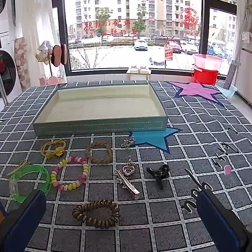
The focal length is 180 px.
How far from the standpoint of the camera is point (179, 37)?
1984 mm

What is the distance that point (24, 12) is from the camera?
158.0 cm

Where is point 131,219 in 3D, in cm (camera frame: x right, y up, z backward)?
(0.8, -12.0, -20.9)

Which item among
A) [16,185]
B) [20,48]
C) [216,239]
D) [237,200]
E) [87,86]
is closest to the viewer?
[216,239]

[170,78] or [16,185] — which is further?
[170,78]

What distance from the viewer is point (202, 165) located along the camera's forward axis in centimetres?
28.9

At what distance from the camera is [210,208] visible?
8.3 cm

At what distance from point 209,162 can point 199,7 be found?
2242 millimetres

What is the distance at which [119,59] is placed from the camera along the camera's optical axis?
2185mm

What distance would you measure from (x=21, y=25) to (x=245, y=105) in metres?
2.843

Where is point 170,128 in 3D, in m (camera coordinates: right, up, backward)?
(0.099, -0.005, -0.387)

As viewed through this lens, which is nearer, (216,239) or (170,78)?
(216,239)

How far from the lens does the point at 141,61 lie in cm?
218.0

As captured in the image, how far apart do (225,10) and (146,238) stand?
249.4 centimetres

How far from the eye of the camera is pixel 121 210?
0.724 ft

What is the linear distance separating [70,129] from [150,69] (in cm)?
197.6

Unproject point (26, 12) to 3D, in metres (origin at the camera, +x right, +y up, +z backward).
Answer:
(-1.171, 1.411, -1.581)

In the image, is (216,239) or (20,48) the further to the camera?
(20,48)

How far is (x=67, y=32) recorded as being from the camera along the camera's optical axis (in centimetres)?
196.9

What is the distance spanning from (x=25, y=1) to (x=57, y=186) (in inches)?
91.94

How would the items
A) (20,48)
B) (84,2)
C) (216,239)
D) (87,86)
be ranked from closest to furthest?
(216,239) < (87,86) < (20,48) < (84,2)

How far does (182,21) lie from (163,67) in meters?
0.673

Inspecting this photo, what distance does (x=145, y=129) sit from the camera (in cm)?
37.5
